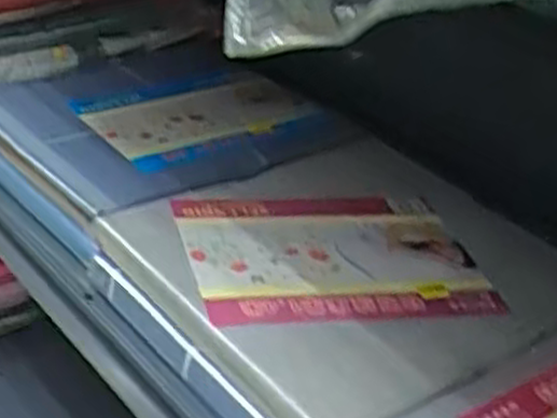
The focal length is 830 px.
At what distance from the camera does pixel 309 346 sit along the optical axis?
502mm

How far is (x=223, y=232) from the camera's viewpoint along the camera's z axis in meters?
0.592

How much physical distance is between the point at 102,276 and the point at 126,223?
0.047m

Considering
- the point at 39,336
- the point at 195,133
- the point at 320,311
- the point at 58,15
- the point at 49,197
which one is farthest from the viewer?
the point at 39,336

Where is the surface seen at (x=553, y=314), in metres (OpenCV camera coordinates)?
(0.180, 0.070, 0.581)

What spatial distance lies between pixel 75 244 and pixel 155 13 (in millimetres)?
346

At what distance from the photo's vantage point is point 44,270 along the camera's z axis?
638mm

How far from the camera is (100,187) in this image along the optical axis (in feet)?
2.019

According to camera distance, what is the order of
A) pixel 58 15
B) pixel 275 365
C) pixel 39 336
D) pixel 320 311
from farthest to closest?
pixel 39 336 → pixel 58 15 → pixel 320 311 → pixel 275 365

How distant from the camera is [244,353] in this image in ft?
1.598

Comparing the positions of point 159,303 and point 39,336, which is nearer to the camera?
point 159,303

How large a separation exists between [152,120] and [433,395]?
36.2cm

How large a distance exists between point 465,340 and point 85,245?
268 millimetres

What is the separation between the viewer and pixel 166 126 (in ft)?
2.368

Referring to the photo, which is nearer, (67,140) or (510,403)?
(510,403)

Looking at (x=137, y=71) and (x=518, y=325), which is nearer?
(x=518, y=325)

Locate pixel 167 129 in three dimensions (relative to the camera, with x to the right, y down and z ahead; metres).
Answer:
(-0.096, -0.069, 0.718)

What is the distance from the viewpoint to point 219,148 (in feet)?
2.300

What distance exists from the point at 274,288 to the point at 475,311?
0.434 feet

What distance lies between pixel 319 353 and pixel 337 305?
5.2 cm

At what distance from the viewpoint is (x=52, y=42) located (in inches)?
32.15

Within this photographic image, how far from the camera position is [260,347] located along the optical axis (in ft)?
1.622

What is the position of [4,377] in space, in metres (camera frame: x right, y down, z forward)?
(-0.338, 0.209, 0.992)
